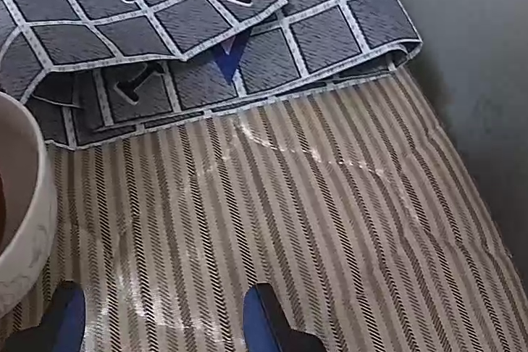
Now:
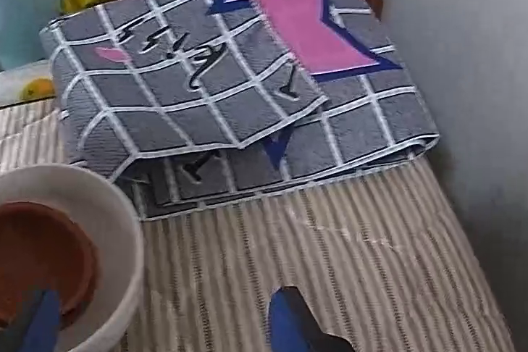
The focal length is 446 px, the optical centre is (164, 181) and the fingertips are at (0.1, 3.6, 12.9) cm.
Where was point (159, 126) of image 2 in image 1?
[84, 38]
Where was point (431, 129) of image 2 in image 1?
[413, 33]
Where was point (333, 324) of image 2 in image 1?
[299, 264]
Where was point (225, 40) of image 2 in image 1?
out of view
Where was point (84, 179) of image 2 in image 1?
out of view
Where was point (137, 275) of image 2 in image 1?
[46, 200]
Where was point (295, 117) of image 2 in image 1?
[249, 23]
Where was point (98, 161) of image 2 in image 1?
[12, 80]
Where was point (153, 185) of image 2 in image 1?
[85, 109]
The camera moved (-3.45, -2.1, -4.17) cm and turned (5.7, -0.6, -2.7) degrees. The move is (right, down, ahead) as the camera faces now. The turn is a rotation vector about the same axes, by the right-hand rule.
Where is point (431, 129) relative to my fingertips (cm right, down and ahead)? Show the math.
In image 1: (413, 33)
Lens distortion: too large to triangulate
Depth ~ 26.9 cm
Right of the camera ~ 18.5 cm
Down from the camera ~ -3.6 cm
From the fingertips = (right, down, depth) - fingertips = (18.5, -3.6, 26.9) - (0.1, 3.6, 12.9) = (18.4, -7.2, 14.0) cm
If I closed now, would that point be between the fingertips? no
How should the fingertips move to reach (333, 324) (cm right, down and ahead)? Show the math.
In image 1: (299, 264)
Lens distortion: too large to triangulate
Depth ~ 23.1 cm
Right of the camera ~ 9.6 cm
Down from the camera ~ 8.1 cm
From the fingertips = (right, down, depth) - fingertips = (9.6, 8.1, 23.1) - (0.1, 3.6, 12.9) = (9.5, 4.5, 10.2) cm
If I closed now, would that point be between the fingertips? no
